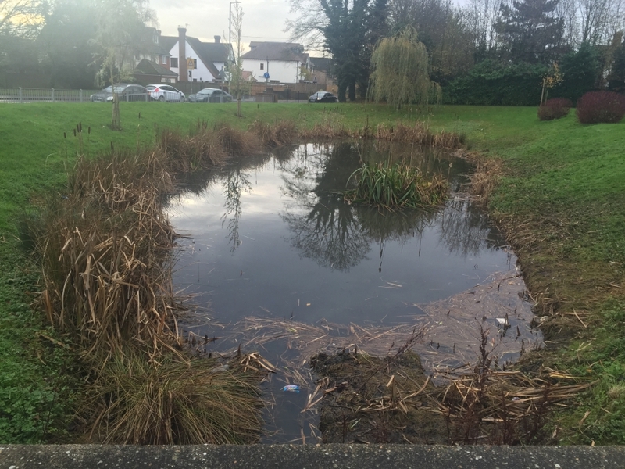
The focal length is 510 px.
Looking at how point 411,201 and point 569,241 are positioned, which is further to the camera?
point 411,201

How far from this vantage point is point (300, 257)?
7.91 metres

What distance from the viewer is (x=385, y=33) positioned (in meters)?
36.5

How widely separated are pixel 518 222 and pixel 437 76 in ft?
97.3

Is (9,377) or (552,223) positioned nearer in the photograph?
(9,377)

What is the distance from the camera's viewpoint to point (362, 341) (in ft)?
17.3

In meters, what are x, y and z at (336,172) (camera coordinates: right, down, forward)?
(0.73, -1.91, 15.66)

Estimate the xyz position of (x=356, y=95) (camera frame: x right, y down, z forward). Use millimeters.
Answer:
(3518, -11053, 40594)

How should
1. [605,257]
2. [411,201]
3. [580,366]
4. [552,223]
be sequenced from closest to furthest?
1. [580,366]
2. [605,257]
3. [552,223]
4. [411,201]

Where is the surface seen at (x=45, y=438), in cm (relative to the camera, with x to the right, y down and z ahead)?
(-173, 132, 329)

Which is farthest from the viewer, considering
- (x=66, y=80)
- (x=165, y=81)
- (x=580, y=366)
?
(x=165, y=81)

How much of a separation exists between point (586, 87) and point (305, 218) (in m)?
30.6

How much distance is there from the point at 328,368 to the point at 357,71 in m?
35.1

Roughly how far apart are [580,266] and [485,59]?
108ft

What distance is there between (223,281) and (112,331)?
2430 mm

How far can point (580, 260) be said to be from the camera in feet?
22.5

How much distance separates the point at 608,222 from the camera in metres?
7.84

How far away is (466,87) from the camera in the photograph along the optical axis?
3516cm

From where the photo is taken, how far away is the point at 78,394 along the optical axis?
3.82 meters

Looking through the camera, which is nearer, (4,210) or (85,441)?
(85,441)

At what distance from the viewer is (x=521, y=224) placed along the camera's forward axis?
365 inches

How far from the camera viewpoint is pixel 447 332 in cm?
560

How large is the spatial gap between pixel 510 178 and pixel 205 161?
27.7ft
